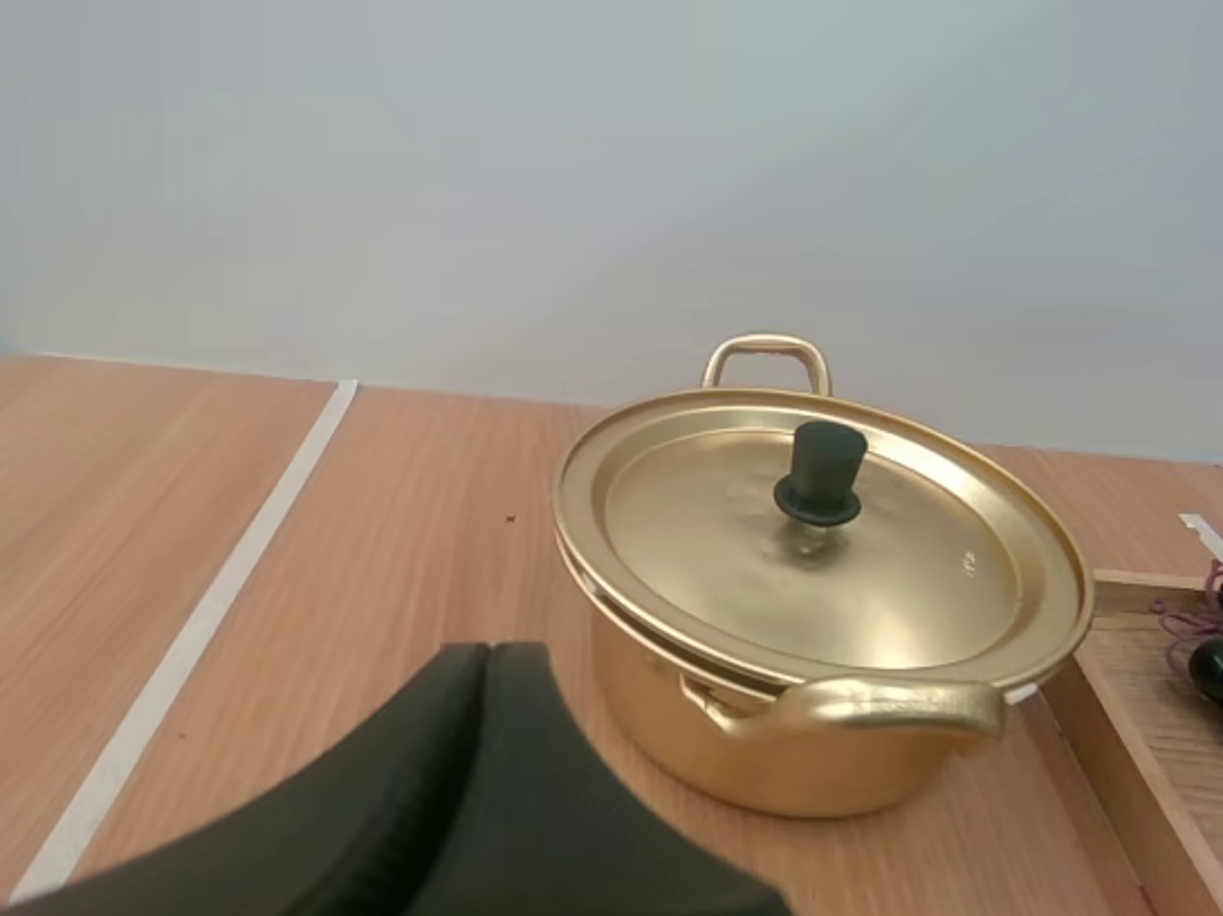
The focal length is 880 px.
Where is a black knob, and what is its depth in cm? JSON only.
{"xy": [820, 470], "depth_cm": 26.8}
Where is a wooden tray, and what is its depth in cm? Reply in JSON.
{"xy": [1179, 834], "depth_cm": 24.7}
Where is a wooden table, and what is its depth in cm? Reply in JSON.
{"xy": [70, 513], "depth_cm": 37.1}
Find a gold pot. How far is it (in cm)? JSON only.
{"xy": [820, 724], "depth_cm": 19.5}
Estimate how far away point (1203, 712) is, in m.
0.311
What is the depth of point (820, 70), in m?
0.398
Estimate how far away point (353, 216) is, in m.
0.444
